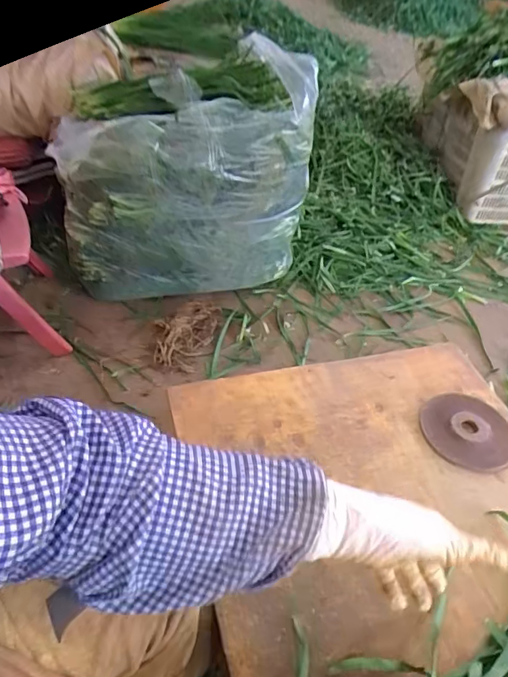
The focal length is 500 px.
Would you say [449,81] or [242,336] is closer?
[242,336]

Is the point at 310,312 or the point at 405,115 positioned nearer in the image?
the point at 310,312

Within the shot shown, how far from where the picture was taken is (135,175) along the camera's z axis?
1.049m

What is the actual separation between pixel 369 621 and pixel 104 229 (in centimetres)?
98.9

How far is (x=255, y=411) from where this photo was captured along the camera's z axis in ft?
2.151

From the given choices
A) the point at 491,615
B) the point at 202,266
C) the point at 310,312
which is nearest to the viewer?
the point at 491,615

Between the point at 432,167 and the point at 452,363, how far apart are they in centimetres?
117.8

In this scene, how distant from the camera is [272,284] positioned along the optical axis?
1.386 metres

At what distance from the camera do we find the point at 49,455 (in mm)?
296

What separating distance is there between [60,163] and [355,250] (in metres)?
0.832

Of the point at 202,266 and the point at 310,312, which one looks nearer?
the point at 202,266

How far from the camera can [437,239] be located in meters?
1.620

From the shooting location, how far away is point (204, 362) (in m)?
1.197

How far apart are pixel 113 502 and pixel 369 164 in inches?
65.55

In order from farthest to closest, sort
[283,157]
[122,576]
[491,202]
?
1. [491,202]
2. [283,157]
3. [122,576]

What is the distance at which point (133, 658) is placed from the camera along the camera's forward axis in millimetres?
377

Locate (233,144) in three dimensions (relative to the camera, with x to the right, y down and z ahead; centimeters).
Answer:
(-4.3, -39.8, 102.8)

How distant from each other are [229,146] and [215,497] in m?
0.851

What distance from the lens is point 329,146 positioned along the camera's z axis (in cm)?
171.3

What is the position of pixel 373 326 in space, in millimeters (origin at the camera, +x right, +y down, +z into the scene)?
(317, -31, 1329)

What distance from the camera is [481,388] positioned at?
0.718 m

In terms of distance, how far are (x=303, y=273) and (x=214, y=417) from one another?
2.815ft

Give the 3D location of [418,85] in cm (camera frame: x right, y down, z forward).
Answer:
(57.1, -88.2, 174.3)
